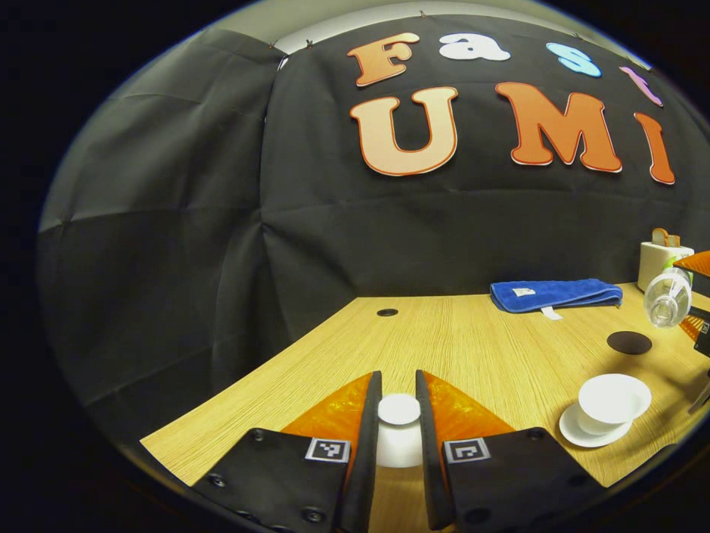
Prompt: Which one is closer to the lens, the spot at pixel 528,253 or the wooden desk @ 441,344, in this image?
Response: The wooden desk @ 441,344.

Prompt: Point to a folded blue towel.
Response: 556,294

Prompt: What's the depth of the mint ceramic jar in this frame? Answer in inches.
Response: This photo doesn't show any mint ceramic jar.

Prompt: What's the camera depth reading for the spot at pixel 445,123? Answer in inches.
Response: Approx. 20.7 inches.

